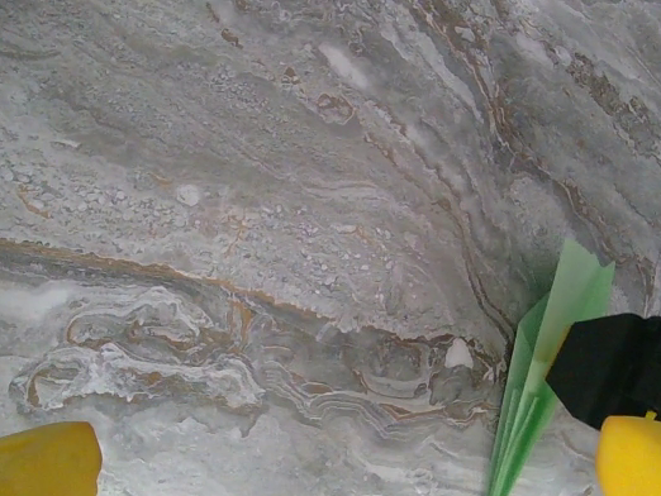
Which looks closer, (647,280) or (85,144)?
(85,144)

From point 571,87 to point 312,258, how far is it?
9.73 inches

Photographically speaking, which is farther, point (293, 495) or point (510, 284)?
point (510, 284)

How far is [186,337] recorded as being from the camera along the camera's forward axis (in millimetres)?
227

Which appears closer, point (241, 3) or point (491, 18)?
point (241, 3)

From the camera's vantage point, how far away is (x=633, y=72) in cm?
40.0

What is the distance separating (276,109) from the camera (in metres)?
0.257

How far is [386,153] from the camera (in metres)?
0.285

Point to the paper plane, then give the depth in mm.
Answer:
[535, 386], 303 mm

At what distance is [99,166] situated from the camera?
8.55 inches

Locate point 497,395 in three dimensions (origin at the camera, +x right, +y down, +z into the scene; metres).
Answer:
(0.104, 0.092, 0.306)

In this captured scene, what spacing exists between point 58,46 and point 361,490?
0.256m

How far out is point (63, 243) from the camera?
0.684ft

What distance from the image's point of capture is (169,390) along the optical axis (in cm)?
22.1

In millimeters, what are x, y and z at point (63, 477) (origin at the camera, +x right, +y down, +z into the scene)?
(-45, 39, 83)

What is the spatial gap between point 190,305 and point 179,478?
78mm

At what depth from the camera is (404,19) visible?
299 millimetres

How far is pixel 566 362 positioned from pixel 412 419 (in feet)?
0.293
